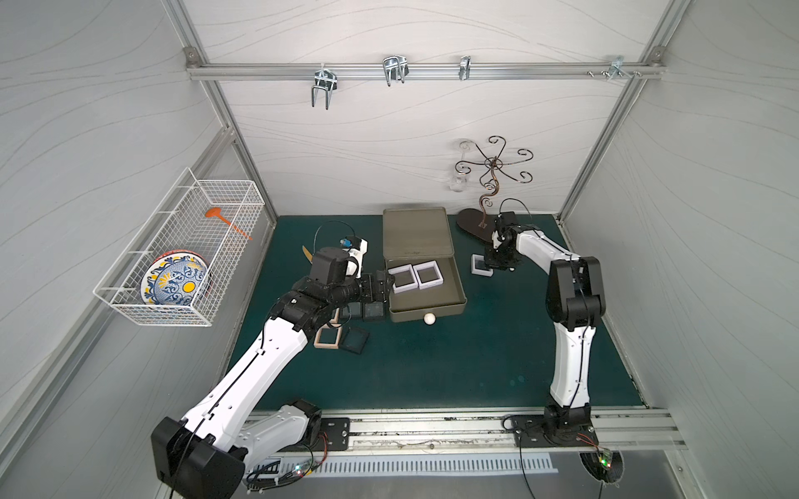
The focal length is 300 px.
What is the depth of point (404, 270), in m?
0.88
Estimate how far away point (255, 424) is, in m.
0.54
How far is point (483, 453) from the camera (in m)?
0.73
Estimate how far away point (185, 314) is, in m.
0.56
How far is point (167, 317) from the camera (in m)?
0.58
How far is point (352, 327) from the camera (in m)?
0.92
